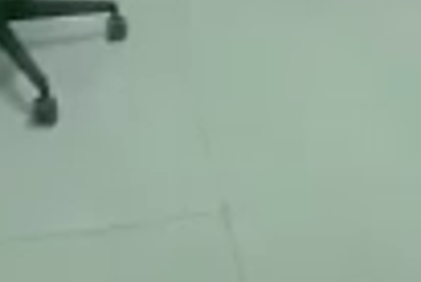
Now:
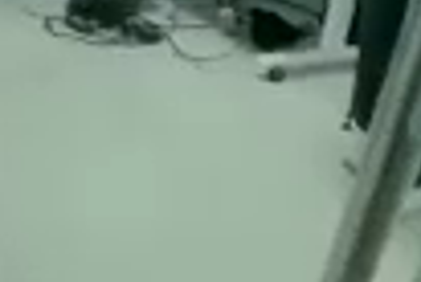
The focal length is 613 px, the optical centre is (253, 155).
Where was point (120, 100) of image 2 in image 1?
[347, 31]
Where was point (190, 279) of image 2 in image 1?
[390, 234]
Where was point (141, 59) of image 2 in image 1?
out of view
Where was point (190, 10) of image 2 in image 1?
out of view
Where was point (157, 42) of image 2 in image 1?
out of view
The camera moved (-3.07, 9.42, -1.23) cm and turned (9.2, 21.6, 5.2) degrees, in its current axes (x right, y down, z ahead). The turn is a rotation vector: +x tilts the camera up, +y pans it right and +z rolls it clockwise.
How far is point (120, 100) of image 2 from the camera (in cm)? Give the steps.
Same point in image 1: (347, 31)
Lens distortion: small
Without the rotation = (347, 31) rotated by (-9.2, -21.6, -5.2) degrees = (106, 134)
Parallax in y = 134 - 100 = 34 px
Pixels from centre = 134 - 155 = -21 px
Depth = (focal length * move down - pixels from centre * move ahead) / parallax = (613 * 9.42 - (-21) * (-1.23)) / 34 = (5774.46 - 25.83) / 34 = 5748.63 / 34 = 169.1 cm
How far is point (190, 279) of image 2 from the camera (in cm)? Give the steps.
Same point in image 1: (390, 234)
Lens distortion: small
Without the rotation = (390, 234) rotated by (-9.2, -21.6, -5.2) degrees = (168, 334)
Parallax in y = 334 - 279 = 55 px
Pixels from centre = 334 - 155 = 179 px
Depth = (focal length * move down - pixels from centre * move ahead) / parallax = (613 * 9.42 - 179 * (-1.23)) / 55 = (5774.46 - (-220.17)) / 55 = 5994.63 / 55 = 109.0 cm
